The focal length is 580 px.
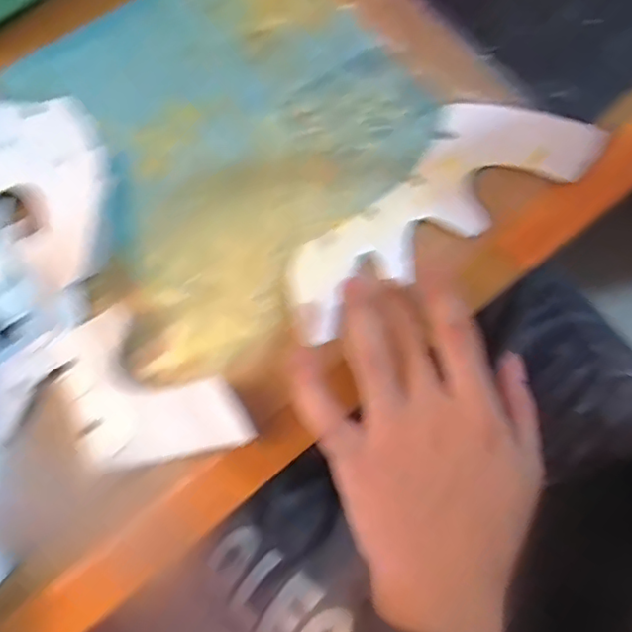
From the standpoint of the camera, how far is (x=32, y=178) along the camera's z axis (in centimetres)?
34.7

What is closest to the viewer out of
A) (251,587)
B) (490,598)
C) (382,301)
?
(490,598)

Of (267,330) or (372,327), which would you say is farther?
(267,330)

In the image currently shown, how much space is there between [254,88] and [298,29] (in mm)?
53

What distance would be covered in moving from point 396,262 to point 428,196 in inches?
1.84

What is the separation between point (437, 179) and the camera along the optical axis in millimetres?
355

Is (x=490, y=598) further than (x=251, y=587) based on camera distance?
No

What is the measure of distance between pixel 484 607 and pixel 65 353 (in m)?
0.251

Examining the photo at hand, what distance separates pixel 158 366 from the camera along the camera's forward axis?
325 mm

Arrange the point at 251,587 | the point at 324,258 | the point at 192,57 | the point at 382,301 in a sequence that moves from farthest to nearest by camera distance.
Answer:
1. the point at 251,587
2. the point at 192,57
3. the point at 324,258
4. the point at 382,301

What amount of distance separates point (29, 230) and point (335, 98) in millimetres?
203

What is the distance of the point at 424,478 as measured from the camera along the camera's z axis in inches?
10.88

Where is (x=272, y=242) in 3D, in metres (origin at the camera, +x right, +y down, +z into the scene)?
(-0.026, -0.044, 0.345)

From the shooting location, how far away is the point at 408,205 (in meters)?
0.352

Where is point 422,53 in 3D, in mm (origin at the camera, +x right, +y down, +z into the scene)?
(70, -173, 384)

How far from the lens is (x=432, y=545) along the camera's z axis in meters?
0.271

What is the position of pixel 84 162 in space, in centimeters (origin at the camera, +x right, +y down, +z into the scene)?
(-14.0, -9.3, 35.2)

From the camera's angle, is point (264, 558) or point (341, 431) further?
point (264, 558)

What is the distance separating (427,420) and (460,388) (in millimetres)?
22

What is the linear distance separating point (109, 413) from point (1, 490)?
0.070 meters

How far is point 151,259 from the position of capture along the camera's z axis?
0.342 meters

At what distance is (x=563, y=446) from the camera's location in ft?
1.631

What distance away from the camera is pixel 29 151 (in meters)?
0.353
